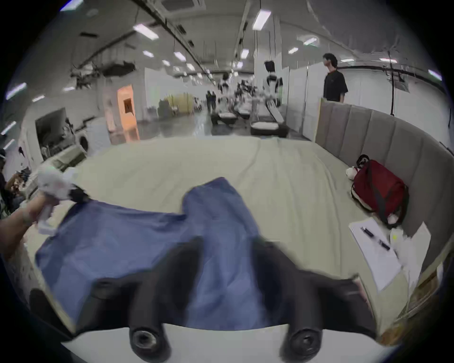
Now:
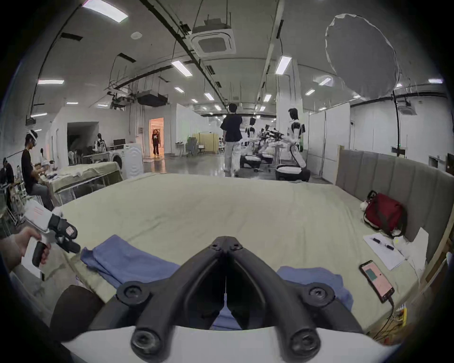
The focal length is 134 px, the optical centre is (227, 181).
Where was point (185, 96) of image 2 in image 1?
[155, 58]
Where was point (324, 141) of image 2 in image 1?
[305, 97]
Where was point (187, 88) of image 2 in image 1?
[156, 50]
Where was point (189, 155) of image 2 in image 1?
[163, 119]
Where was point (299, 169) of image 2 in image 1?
[276, 124]
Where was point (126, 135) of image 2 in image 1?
[95, 111]
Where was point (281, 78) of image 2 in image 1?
[259, 34]
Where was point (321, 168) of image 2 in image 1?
[301, 125]
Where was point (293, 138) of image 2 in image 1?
[269, 91]
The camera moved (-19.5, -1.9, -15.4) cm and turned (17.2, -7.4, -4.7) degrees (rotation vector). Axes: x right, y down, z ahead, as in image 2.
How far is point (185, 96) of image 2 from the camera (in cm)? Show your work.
Match in image 1: (155, 58)
Lens distortion: too large to triangulate
Depth ~ 731.9 cm
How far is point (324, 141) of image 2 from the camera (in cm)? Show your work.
Match in image 1: (305, 97)
Lens distortion: too large to triangulate
Depth ~ 271.1 cm
